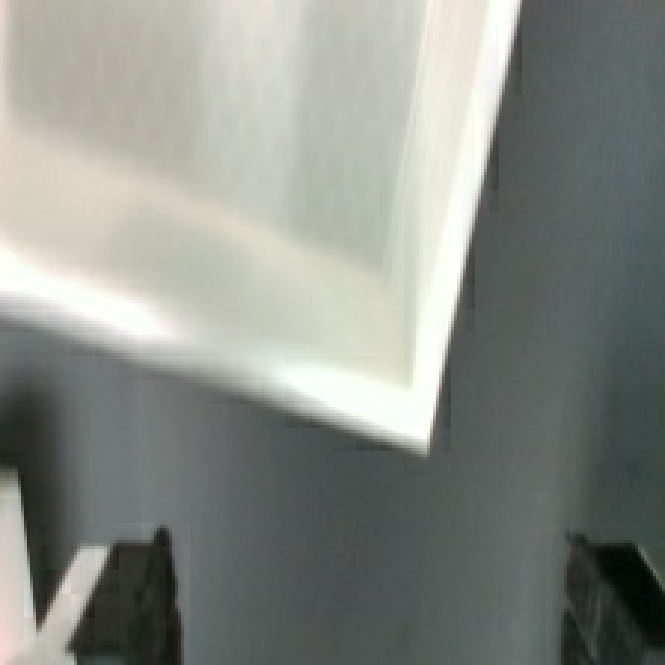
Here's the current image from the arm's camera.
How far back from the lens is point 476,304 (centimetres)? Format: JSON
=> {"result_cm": 13.4}
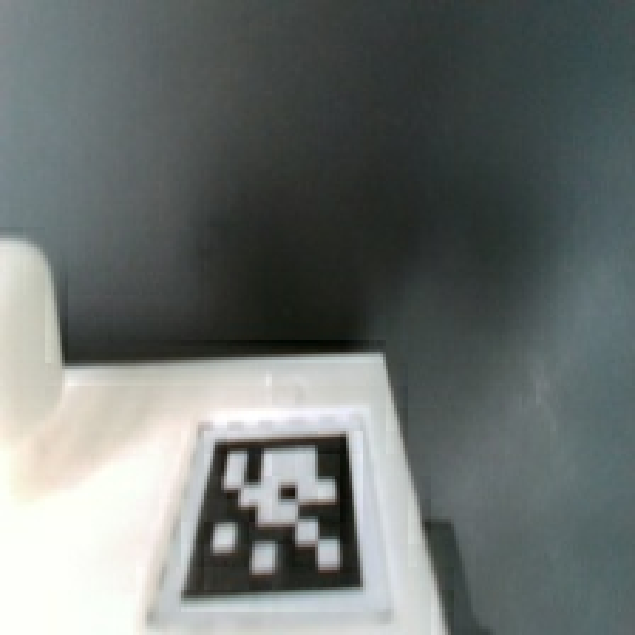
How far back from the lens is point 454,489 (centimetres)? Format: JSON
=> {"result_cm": 10.9}
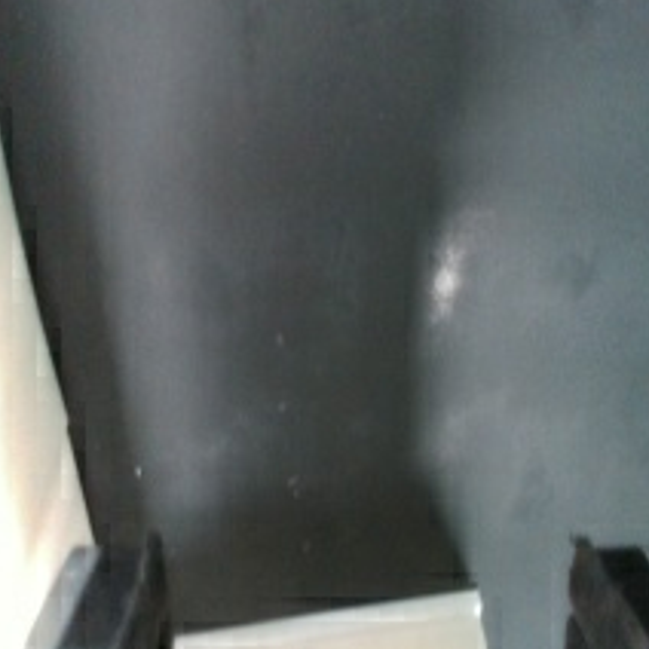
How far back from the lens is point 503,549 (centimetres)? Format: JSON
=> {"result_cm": 15.1}
